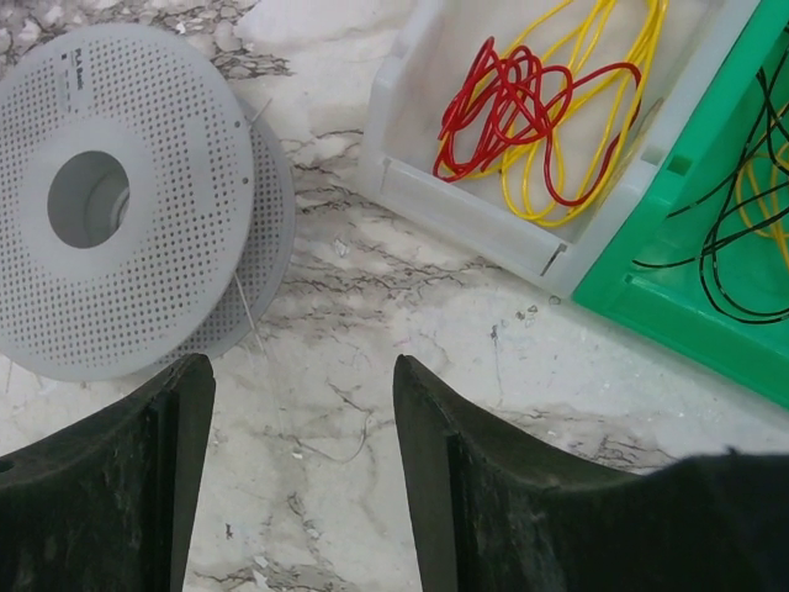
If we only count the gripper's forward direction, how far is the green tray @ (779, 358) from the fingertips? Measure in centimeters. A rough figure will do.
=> 4 cm
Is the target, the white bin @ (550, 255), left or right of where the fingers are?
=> right
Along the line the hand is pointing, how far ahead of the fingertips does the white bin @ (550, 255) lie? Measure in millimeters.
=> 92 mm
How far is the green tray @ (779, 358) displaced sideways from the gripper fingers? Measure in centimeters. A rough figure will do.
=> right by 19 cm
